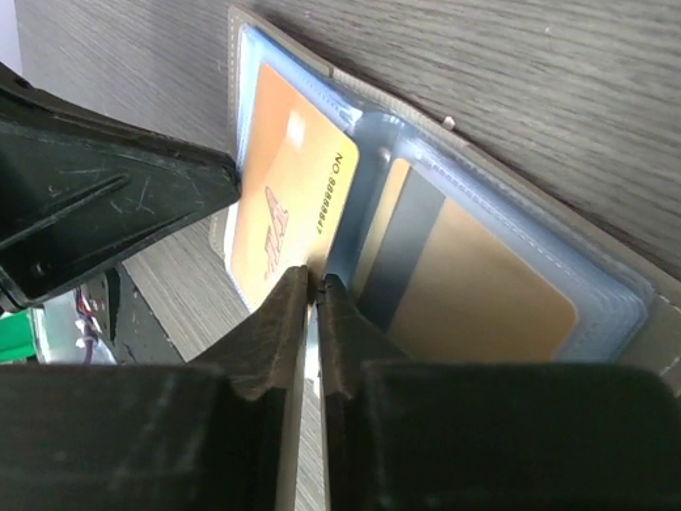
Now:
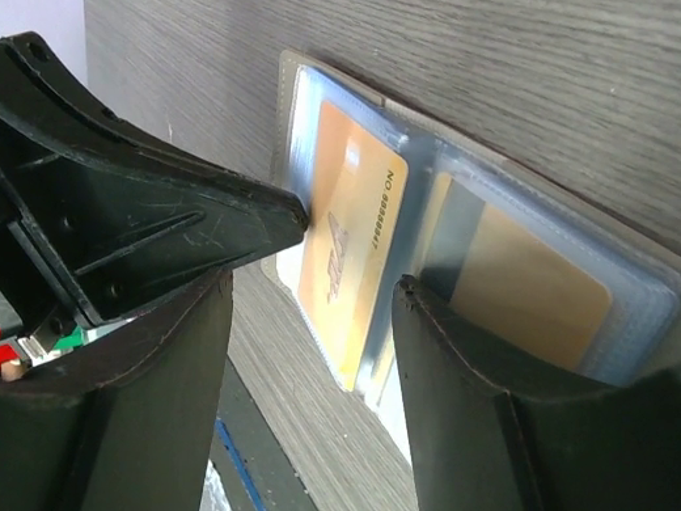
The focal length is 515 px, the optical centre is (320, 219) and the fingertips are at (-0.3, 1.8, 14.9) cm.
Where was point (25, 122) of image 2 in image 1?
out of view
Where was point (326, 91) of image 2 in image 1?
[266, 53]
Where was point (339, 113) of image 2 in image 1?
[281, 80]
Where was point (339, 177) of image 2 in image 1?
[279, 151]
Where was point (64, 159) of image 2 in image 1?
out of view
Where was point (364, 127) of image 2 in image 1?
[310, 100]
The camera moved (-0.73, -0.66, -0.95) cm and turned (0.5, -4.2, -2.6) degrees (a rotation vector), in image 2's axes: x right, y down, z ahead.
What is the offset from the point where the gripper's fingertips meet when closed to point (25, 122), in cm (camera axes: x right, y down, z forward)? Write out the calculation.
Same point in image 1: out of view, so can't triangulate
Depth by eye ~ 15.1 cm
Right of the camera = (x - centre x) * depth / focal length = (25 - 320) * 15.1 / 515 = -8.6 cm
Down from the camera = (y - centre y) * depth / focal length = (122 - 219) * 15.1 / 515 = -2.8 cm
Offset = (right, down, depth) - fingertips = (-8.6, -2.8, 15.1) - (-0.3, 1.8, 14.9) = (-8.3, -4.6, 0.2) cm
Would the fingertips close on that exact spot? no
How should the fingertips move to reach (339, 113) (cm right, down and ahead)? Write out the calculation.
Same point in image 1: (281, 80)
Lens distortion: small
With the camera's turn undone = (281, 80) rotated by (-0.5, 4.2, 2.6) degrees = (325, 84)
Shift in y = 84 - 113 = -29 px
Pixels from centre = 84 - 219 = -135 px
Depth = (focal length * move down - pixels from centre * move ahead) / shift = (515 * (-0.66) - (-135) * (-0.95)) / (-29) = (-339.9 - 128.25) / (-29) = -468.15 / (-29) = 16.1 cm
Right of the camera = (x - centre x) * depth / focal length = (339 - 320) * 16.1 / 515 = 0.6 cm
Down from the camera = (y - centre y) * depth / focal length = (113 - 219) * 16.1 / 515 = -3.3 cm
Offset = (right, down, depth) - fingertips = (0.6, -3.3, 16.1) - (-0.3, 1.8, 14.9) = (0.9, -5.1, 1.2) cm
Would the fingertips close on that exact spot? no
